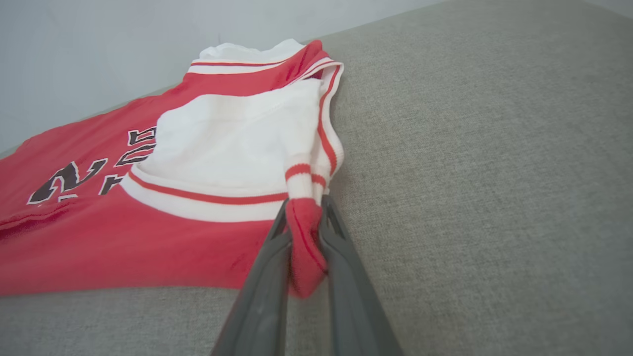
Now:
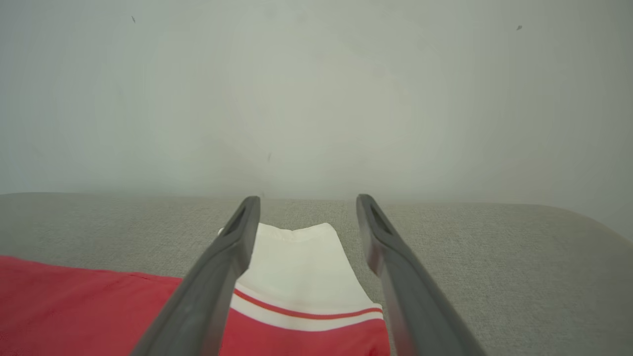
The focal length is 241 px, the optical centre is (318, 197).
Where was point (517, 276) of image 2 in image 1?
[441, 27]
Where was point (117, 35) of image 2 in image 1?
out of view
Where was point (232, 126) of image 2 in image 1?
[164, 13]
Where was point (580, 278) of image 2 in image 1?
[503, 15]
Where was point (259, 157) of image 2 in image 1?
[204, 42]
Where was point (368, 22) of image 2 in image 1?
out of view
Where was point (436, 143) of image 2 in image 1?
out of view
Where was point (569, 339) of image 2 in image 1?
[482, 46]
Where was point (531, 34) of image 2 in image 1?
out of view
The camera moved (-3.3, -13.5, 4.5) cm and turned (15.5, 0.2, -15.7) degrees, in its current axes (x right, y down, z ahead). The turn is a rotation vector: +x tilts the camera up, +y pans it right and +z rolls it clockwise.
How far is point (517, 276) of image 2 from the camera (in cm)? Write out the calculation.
In image 1: (441, 27)
Lens distortion: small
Corrected for the turn = (441, 27) rotated by (-15.5, -0.2, 15.7) degrees = (454, 143)
Disparity in y = 143 - 276 = -133 px
Pixels from centre = 143 - 197 = -54 px
Depth = (focal length * move down - pixels from centre * move ahead) / disparity = (241 * (-13.5) - (-54) * 4.5) / (-133) = (-3253.5 - (-243)) / (-133) = -3010.5 / (-133) = 22.6 cm
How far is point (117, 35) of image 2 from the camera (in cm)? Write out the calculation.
In image 1: out of view, so can't triangulate
Depth: about 38.6 cm
